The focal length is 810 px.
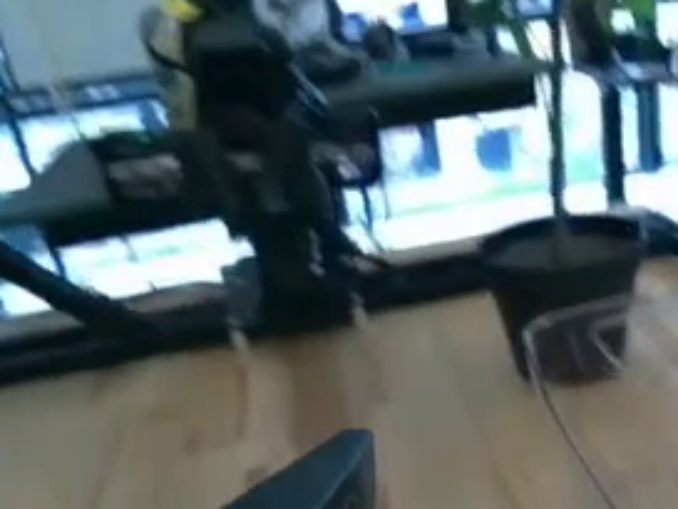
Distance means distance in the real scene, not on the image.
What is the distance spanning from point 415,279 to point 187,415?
254 millimetres

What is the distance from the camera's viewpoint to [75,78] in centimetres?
355.7

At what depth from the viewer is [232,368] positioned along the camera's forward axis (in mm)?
695

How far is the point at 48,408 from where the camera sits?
688 mm

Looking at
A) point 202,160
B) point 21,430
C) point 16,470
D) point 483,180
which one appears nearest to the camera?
point 202,160

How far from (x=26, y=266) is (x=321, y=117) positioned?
12.10 inches

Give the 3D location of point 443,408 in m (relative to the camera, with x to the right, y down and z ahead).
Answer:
(0.074, 0.109, 0.561)

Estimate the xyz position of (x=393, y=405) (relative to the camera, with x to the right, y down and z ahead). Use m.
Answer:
(0.040, 0.110, 0.579)

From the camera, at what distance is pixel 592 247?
57.3cm

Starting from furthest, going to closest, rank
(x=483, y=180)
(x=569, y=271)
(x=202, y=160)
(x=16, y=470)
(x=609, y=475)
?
(x=483, y=180) → (x=16, y=470) → (x=202, y=160) → (x=569, y=271) → (x=609, y=475)

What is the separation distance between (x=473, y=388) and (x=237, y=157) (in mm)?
231

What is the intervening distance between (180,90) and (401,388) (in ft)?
0.854

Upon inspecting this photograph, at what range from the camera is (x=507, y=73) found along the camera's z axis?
1.141 metres

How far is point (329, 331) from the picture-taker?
28.80 inches

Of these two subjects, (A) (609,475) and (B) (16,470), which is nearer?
(A) (609,475)

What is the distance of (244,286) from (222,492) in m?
0.288

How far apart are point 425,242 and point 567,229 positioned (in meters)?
0.279

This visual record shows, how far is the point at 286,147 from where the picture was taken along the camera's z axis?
1.812 ft

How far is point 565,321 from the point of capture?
528 millimetres

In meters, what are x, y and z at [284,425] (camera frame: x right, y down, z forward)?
(-0.037, 0.123, 0.583)

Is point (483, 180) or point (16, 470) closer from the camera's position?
point (16, 470)

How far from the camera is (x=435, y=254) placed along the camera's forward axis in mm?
825

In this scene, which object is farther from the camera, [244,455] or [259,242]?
[259,242]
